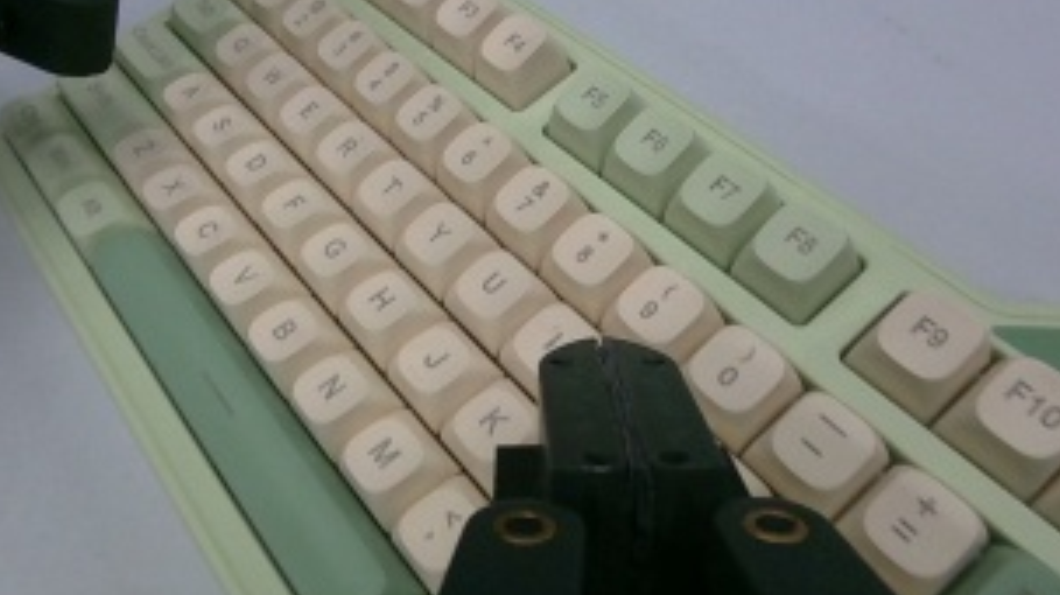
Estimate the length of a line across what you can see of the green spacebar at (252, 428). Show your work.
True span ≈ 1.7 cm
Endpoints: (210, 459), (284, 406)
Span in the image = √((284 - 210)² + (459 - 406)²) = 91 px
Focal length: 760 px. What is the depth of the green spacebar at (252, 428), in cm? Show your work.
Depth = focal length × true span / span in the image = 760 × 1.7 / 91 = 14.2 cm
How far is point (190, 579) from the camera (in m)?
0.161
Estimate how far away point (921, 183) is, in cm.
18.3
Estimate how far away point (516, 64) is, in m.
0.182
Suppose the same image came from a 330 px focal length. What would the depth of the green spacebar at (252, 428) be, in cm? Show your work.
Depth = focal length × true span / span in the image = 330 × 1.7 / 91 = 6.2 cm
